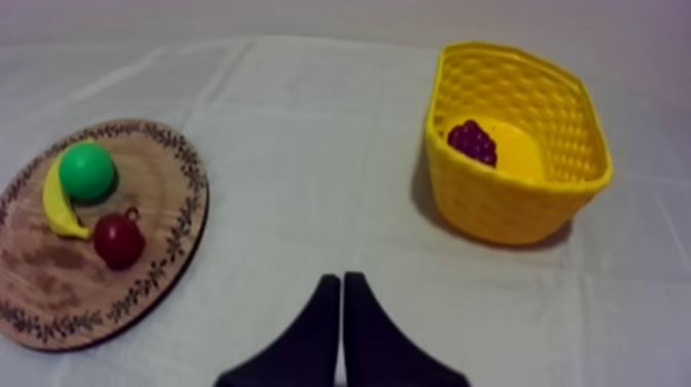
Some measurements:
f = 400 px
From the camera's viewpoint, is the yellow basket at pixel (518, 145) closer in than the surface at (50, 79)?
yep
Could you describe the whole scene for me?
A round wooden board with a dark patterned border sits on the left, holding a yellow banana-shaped item, a green ball-like item and a dark red round one. To the right is a yellow basket with a bunch of purple grapes or berries inside. Both rest on a white cloth, and the dark tips of a gripper reach in from the bottom.
From the camera, how far is the surface at (168, 362)? (in centimeters)
27.2 cm
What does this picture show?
It shows a robot gripper's view of a white cloth-covered surface with a decorated wooden board of fruit-like items and a yellow basket holding a purple bunch of grapes or berries.
